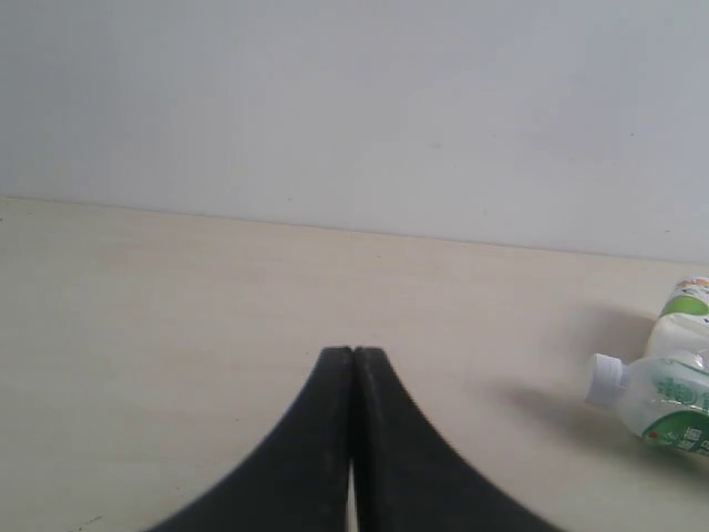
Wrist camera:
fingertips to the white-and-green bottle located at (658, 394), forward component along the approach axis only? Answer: It's 21.8 cm.
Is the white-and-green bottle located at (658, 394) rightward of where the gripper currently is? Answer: Yes.
